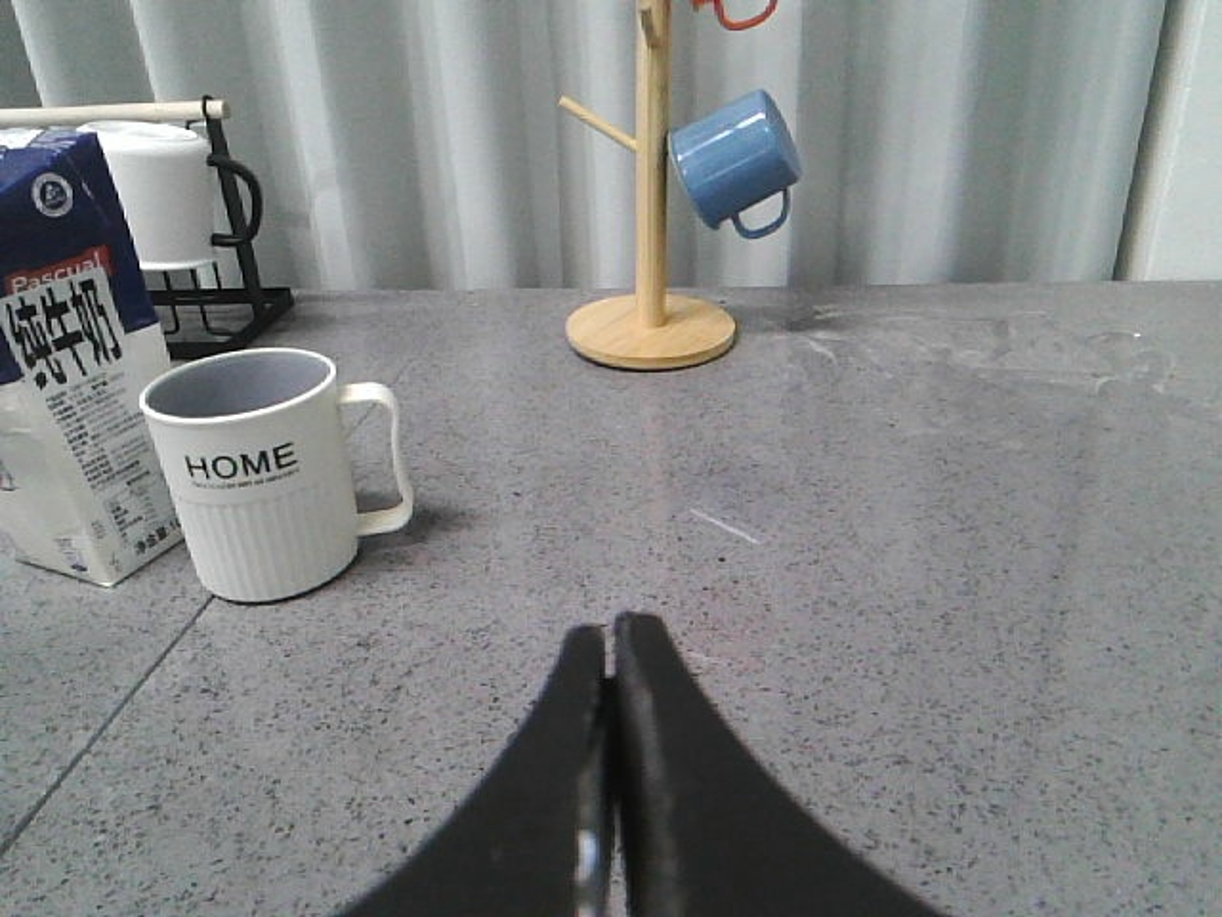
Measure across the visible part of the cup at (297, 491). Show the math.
Physical span ≈ 11.8 cm
Opposite edges: (249, 350), (328, 581)
Span in pixels = √((328 - 249)² + (581 - 350)²) = 244 px
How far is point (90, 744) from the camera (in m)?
0.36
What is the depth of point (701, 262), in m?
0.83
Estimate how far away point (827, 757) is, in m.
0.34
